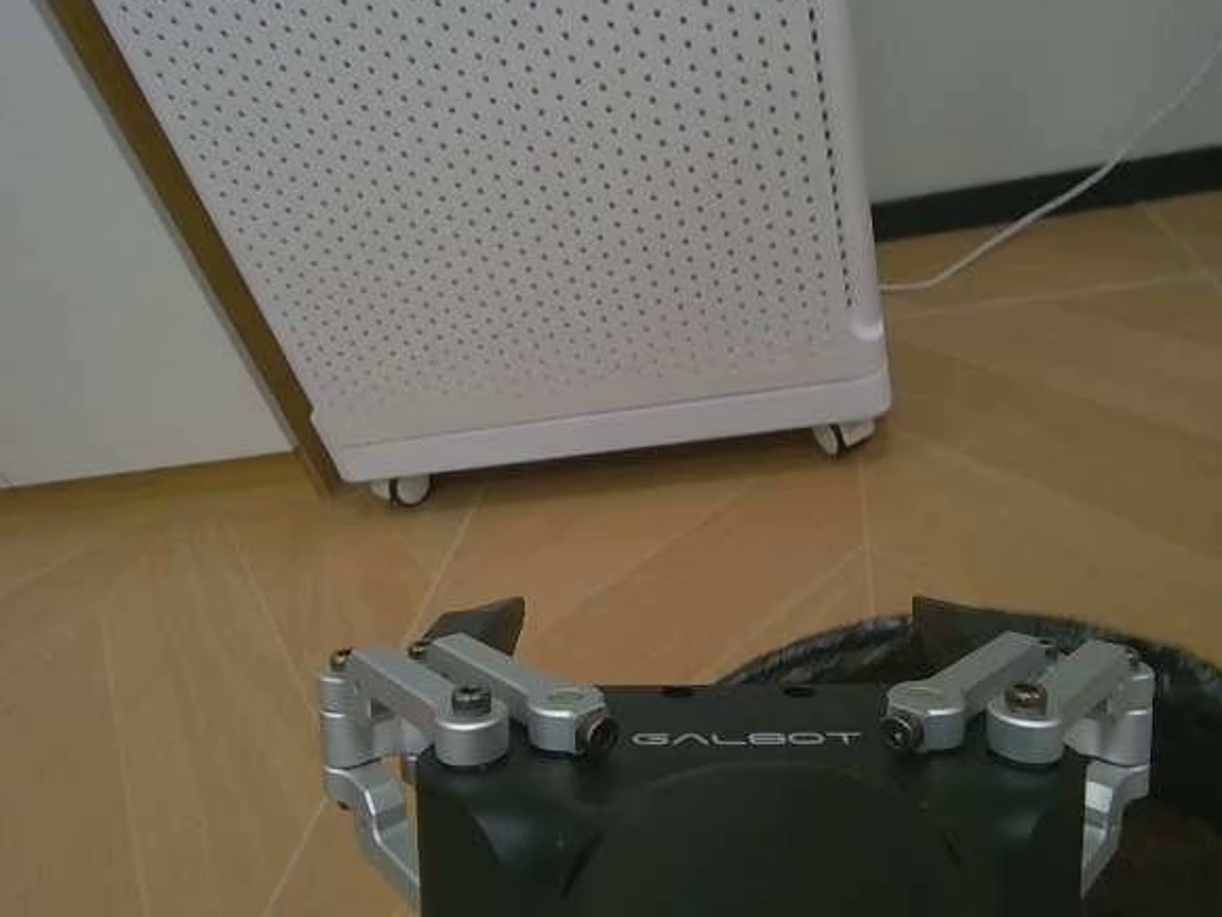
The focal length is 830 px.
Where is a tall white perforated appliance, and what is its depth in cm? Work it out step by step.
Location: (521, 163)
Opposite edges: (201, 193), (859, 143)
Apparent span = √((859 − 201)² + (193 − 143)²) = 660 px
Actual span ≈ 54.5 cm
Depth = focal length × actual span ÷ apparent span = 830 × 54.5 ÷ 660 = 68.5 cm
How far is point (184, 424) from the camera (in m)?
0.907
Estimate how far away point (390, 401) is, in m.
0.801
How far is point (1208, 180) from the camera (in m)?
1.082
